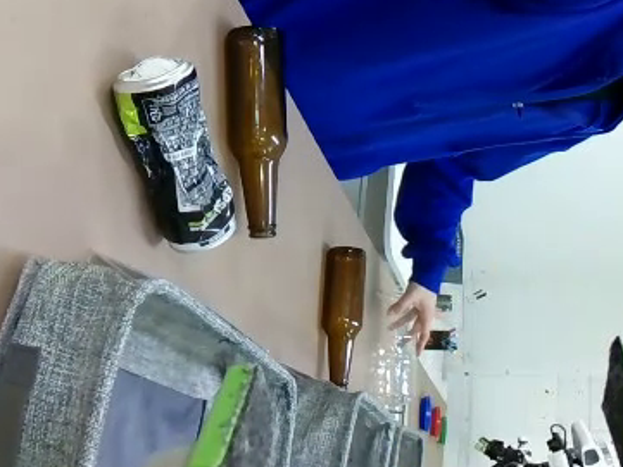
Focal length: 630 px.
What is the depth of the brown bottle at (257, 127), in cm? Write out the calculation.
Real size ≈ 19.1 cm
Opposite edges: (253, 27), (262, 237)
Apparent size = √((262 − 253)² + (237 − 27)²) = 210 px
Depth = focal length × real size / apparent size = 630 × 19.1 / 210 = 57.3 cm
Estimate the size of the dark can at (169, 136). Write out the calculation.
Real size ≈ 13.8 cm
Opposite edges: (146, 59), (204, 248)
Apparent size = √((204 − 146)² + (248 − 59)²) = 198 px
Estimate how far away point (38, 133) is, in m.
0.33
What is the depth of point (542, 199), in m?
3.15
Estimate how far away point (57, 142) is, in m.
0.35
